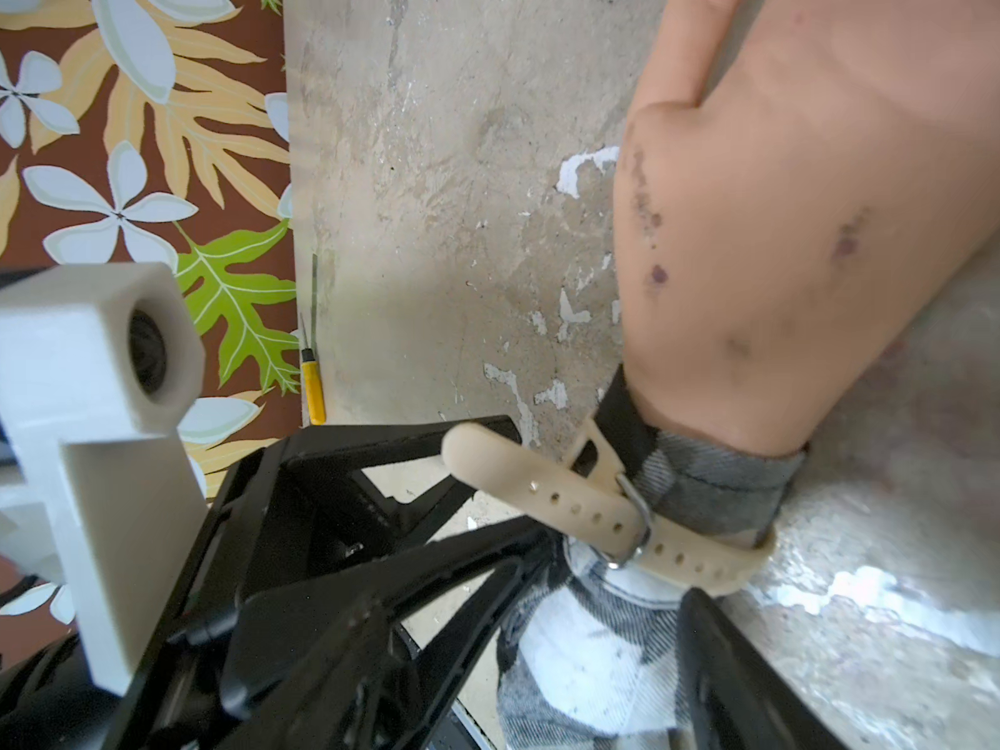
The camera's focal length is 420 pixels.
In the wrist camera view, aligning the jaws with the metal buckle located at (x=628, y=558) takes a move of 0.024 metres right and 0.005 metres up.
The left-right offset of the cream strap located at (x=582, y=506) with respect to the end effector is 0.012 metres right.
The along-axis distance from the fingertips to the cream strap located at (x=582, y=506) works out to 0.014 metres.
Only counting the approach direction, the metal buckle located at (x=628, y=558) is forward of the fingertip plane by 0.011 metres.
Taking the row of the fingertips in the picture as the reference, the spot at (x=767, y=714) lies below it.
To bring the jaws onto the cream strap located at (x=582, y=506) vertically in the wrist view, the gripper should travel 0.017 metres up.
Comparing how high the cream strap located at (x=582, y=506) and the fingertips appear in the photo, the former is higher.
